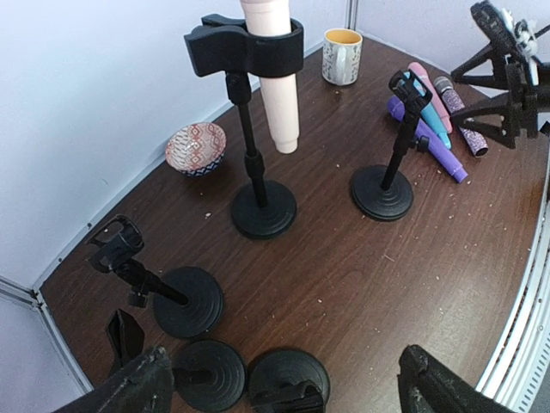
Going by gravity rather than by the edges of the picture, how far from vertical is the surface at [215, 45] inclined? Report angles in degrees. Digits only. 3
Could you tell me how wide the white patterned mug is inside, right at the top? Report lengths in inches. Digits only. 3.2
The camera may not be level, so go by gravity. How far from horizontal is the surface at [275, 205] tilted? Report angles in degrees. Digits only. 3
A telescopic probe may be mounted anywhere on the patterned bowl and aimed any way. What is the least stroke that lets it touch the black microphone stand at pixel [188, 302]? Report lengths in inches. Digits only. 6.2
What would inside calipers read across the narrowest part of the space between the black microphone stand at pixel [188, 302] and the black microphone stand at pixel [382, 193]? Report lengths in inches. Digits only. 10.1
